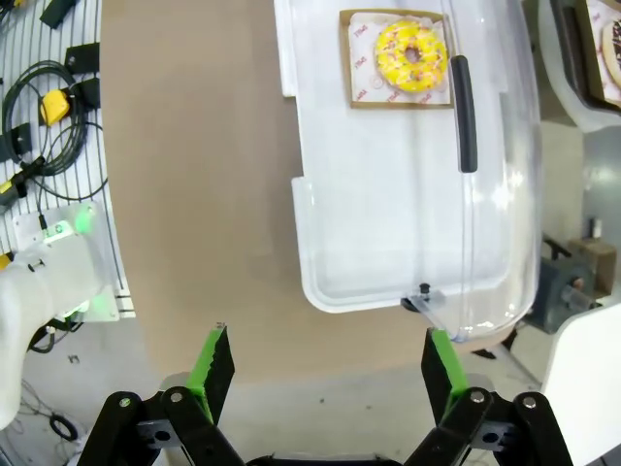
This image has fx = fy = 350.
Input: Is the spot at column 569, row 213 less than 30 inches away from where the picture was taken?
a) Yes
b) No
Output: b) No
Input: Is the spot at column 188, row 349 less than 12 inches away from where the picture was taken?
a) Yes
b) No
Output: b) No
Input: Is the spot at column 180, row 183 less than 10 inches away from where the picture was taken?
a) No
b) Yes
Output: a) No
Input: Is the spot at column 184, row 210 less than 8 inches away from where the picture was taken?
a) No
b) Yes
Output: a) No
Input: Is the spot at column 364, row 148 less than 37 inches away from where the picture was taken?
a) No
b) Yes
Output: b) Yes
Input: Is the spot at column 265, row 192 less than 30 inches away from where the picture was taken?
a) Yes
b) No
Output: a) Yes
